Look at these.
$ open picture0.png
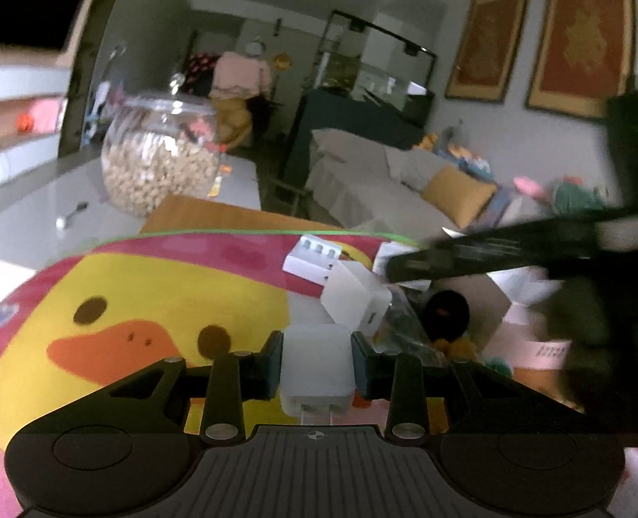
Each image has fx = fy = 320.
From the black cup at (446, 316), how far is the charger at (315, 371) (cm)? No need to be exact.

17

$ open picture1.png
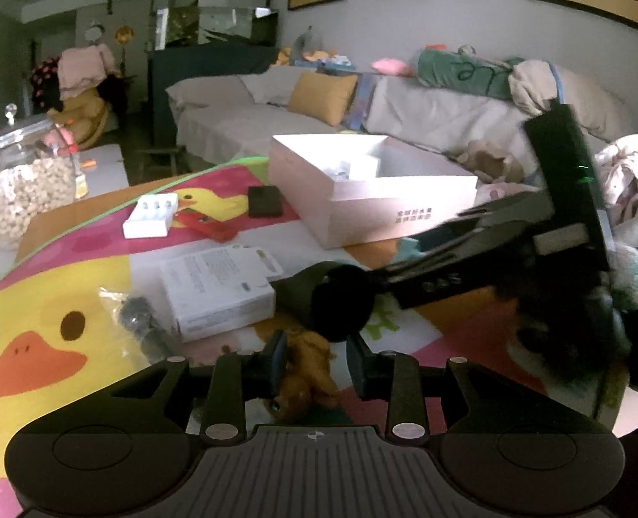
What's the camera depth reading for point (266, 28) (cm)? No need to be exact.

202

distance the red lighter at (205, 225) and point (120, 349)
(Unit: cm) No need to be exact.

17

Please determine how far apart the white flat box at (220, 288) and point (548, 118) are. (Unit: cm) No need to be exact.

22

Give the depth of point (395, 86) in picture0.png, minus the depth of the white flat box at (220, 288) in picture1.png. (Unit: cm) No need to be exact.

217

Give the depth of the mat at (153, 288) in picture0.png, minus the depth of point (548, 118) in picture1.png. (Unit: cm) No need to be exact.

9

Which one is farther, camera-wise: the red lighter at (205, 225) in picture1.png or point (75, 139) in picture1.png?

point (75, 139) in picture1.png

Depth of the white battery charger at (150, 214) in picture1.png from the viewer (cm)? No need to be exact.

31

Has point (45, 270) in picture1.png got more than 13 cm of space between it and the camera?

yes

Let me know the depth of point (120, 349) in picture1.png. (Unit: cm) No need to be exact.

17

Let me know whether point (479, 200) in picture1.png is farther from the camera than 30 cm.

yes

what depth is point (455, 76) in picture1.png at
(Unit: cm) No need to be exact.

89

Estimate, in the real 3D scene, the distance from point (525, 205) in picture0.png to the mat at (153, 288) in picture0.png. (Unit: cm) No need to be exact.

138

